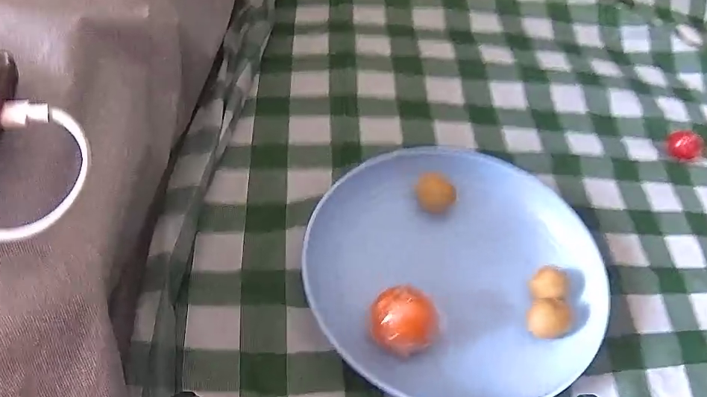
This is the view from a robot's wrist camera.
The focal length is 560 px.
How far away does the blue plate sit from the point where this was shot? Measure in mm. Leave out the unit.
308

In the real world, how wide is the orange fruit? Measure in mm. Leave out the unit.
40

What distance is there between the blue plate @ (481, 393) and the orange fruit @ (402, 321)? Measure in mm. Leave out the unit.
63

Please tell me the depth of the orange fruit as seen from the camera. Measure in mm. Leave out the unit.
300

